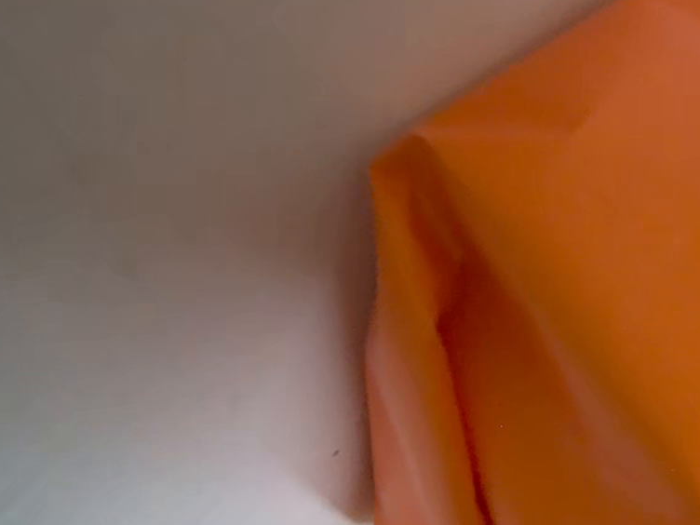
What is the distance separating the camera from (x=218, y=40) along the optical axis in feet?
0.235

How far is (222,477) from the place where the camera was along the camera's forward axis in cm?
11.5

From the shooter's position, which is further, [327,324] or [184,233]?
[327,324]

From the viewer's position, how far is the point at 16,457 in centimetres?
8.6

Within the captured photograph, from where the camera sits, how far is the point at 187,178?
79mm

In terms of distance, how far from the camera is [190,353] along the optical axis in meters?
0.094

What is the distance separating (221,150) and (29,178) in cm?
1.9

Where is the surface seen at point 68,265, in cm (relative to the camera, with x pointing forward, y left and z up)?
(7.6, 2.8, -0.1)

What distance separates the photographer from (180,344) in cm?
9.2

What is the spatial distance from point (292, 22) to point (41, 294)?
0.124ft

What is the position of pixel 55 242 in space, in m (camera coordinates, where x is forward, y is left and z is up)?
(0.074, 0.028, 0.001)

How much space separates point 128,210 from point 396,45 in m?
0.037

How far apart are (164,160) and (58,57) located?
14 millimetres

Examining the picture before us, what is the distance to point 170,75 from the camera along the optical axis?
2.79 inches

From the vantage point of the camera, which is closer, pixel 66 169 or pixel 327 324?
pixel 66 169

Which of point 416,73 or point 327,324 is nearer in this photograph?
point 416,73

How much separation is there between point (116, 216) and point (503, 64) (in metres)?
0.056

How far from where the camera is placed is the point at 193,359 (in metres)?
0.095

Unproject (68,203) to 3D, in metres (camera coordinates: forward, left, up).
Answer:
(0.072, 0.026, 0.005)

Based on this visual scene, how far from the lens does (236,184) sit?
8.3cm

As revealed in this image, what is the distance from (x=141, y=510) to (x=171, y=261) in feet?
0.141
